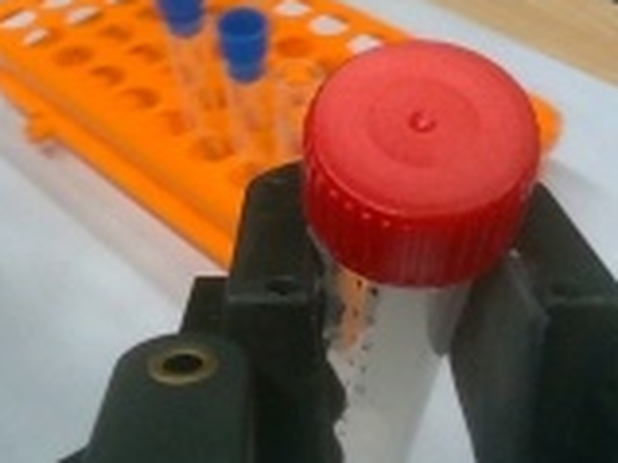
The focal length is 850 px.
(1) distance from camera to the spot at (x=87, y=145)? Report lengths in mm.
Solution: 358
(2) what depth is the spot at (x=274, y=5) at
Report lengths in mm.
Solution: 380
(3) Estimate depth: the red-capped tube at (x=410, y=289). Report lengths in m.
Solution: 0.071
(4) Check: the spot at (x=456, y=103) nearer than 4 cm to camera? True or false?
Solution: false
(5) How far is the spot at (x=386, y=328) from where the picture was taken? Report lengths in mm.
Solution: 83
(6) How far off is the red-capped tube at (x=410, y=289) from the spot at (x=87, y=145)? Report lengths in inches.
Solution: 12.1
